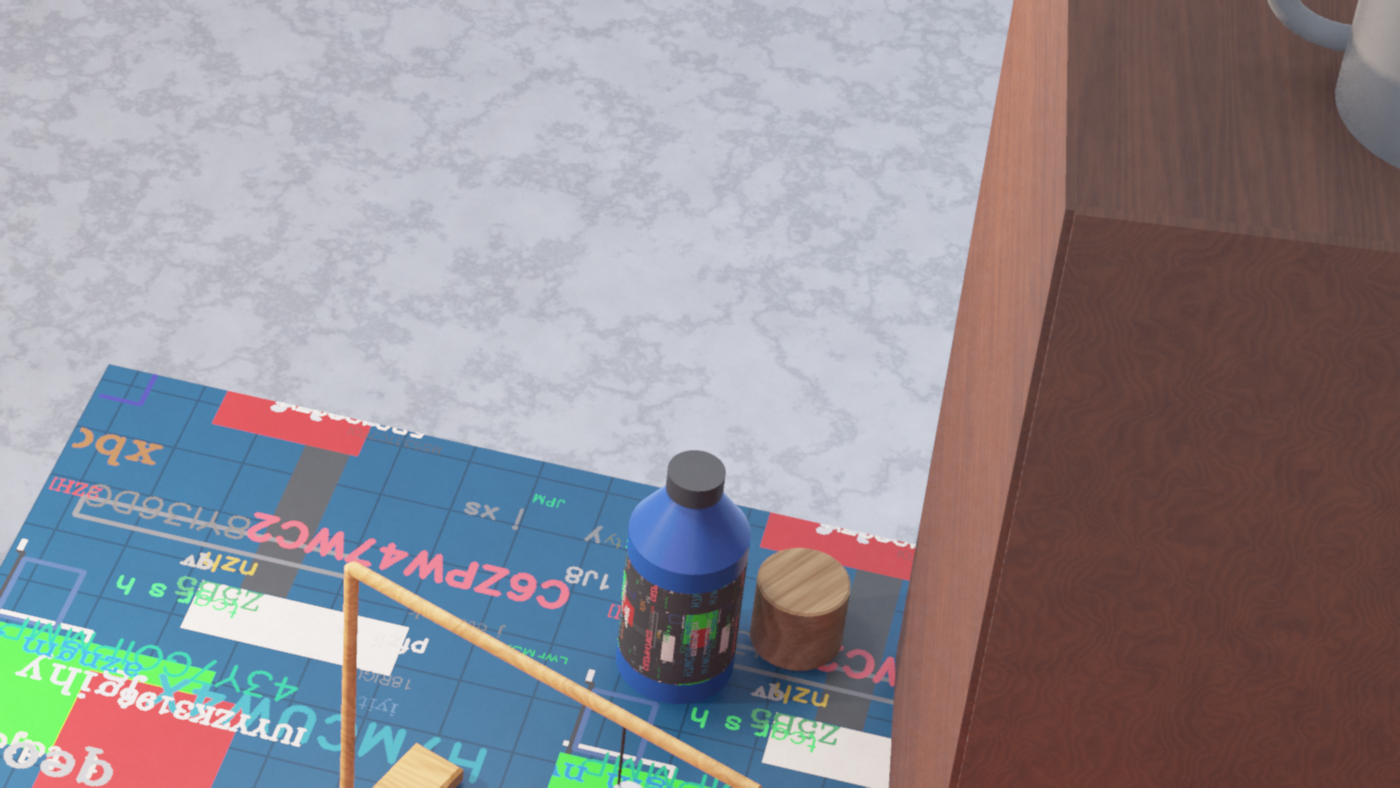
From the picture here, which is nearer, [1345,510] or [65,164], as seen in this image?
[1345,510]

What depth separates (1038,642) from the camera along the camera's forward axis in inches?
54.06

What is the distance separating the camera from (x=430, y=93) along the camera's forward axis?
11.865 feet

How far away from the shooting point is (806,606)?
6.117 feet

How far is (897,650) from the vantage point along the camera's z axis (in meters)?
1.90

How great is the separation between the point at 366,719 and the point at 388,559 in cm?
11.7

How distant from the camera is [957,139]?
3633 millimetres

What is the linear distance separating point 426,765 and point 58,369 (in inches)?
61.10

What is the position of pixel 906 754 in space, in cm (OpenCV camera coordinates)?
(10.1, 17.7, 172.5)

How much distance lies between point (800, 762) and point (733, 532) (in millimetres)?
132

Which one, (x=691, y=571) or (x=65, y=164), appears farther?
(x=65, y=164)

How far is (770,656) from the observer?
189.0cm

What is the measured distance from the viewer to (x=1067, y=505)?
4.335 ft

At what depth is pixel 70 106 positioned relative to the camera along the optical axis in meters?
3.55

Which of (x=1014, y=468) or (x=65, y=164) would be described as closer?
(x=1014, y=468)

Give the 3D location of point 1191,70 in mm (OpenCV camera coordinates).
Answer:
(180, -119, 1291)

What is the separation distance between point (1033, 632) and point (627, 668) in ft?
1.74

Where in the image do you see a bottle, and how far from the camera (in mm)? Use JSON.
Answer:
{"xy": [683, 584], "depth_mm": 1804}
